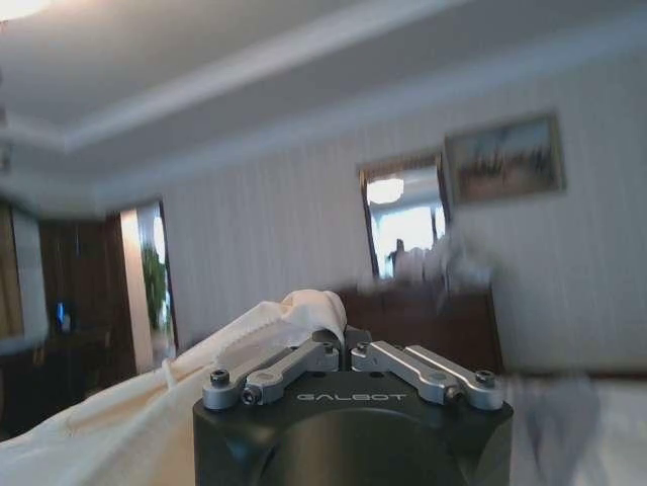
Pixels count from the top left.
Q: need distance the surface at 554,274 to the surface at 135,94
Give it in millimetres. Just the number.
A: 3473
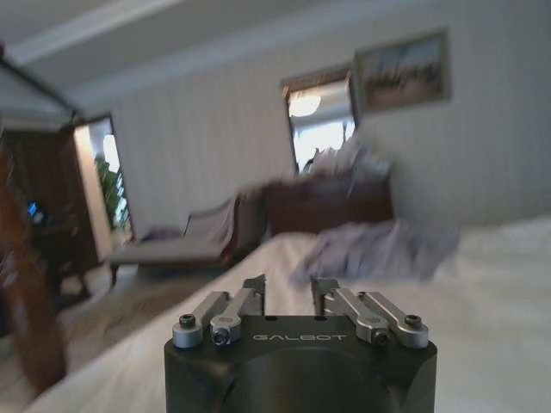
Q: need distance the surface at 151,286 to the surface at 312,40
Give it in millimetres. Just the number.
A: 3015
